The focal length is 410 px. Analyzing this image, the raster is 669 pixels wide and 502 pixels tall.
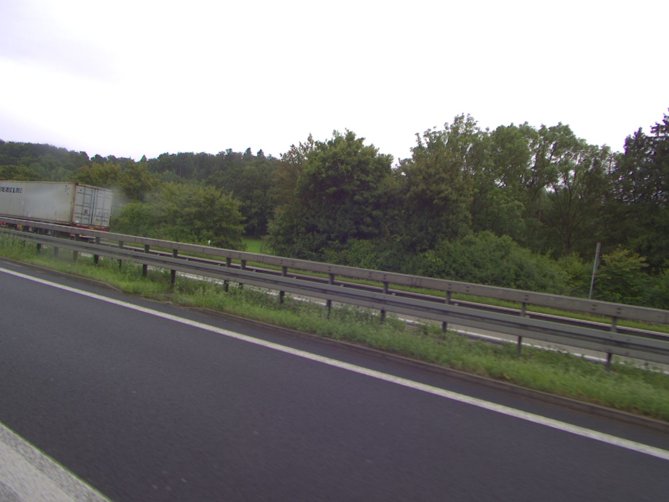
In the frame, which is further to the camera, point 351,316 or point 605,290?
point 605,290

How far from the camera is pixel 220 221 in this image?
40094 millimetres

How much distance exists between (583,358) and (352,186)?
2144 centimetres

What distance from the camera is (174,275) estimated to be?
12014 mm

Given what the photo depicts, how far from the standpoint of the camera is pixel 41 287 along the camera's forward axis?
9.87 m

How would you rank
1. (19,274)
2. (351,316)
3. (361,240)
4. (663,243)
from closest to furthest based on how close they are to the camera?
(351,316)
(19,274)
(361,240)
(663,243)

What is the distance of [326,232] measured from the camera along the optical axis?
29.5 metres

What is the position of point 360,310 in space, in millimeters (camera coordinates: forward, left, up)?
(9636, -616, -1348)

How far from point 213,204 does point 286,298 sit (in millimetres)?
31362

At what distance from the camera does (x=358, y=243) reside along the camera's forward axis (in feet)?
91.2

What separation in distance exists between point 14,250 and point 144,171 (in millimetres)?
38020

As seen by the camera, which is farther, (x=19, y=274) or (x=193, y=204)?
(x=193, y=204)

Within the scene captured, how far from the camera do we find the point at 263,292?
9.69 metres

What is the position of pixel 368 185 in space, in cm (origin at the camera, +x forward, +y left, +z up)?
(2778, -229, 424)

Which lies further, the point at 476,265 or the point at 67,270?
the point at 476,265

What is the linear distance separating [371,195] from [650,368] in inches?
870

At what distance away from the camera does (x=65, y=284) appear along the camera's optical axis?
10860mm

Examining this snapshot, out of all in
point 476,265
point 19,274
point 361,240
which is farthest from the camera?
point 361,240

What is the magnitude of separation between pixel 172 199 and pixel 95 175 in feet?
44.8

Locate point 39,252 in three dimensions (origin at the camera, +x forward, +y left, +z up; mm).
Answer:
(15428, 10620, -64)

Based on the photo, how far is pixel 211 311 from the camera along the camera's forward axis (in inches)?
358

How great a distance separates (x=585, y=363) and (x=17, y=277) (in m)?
13.0

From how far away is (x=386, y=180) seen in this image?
28.5 m
